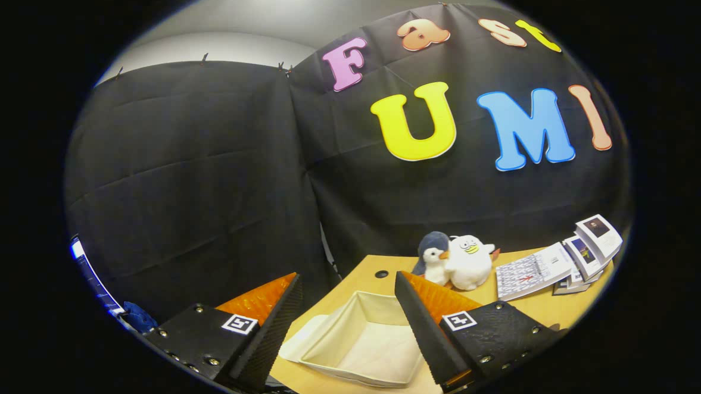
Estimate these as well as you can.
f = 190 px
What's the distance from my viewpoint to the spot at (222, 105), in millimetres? 709 millimetres
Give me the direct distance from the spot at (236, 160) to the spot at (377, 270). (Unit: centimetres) 83.8 centimetres
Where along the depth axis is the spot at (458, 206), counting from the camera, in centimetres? 64.5 centimetres
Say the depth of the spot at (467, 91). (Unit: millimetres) 494 millimetres
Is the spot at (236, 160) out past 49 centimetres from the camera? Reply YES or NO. YES
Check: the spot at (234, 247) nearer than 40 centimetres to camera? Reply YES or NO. NO
